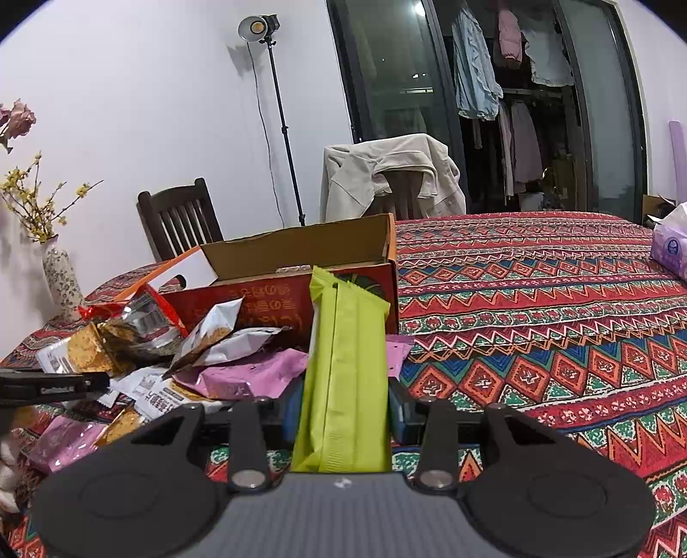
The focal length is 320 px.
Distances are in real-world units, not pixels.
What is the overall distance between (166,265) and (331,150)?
37.28 inches

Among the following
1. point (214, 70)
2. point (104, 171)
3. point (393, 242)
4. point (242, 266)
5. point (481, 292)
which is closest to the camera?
point (393, 242)

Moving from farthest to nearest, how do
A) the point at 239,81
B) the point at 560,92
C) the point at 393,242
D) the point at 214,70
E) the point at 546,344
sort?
1. the point at 560,92
2. the point at 239,81
3. the point at 214,70
4. the point at 393,242
5. the point at 546,344

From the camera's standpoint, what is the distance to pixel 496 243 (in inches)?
18.78

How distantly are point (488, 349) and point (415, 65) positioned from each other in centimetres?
216.4

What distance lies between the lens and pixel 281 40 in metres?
1.419

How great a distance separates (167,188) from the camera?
98.7 centimetres

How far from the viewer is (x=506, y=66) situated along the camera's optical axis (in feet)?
6.272

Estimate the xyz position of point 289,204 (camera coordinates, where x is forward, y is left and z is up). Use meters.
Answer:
(1.865, 0.337, 0.648)

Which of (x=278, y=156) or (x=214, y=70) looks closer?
(x=214, y=70)

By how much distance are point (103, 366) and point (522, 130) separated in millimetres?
3569

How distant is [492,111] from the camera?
6.487 ft

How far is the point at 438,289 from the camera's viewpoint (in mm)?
354

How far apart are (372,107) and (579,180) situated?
2.731 meters

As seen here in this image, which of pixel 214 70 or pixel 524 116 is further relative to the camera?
pixel 524 116

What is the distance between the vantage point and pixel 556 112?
8.376 ft

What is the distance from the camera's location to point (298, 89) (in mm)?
1588

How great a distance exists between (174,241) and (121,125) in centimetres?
48.1

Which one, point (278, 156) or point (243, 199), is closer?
point (243, 199)

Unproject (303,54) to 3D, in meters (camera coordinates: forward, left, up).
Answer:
(1.491, 0.253, 1.582)

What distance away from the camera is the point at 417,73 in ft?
5.356

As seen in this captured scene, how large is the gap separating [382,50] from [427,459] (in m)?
2.306

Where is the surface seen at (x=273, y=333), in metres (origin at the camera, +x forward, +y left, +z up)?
(0.232, 0.053, -0.017)
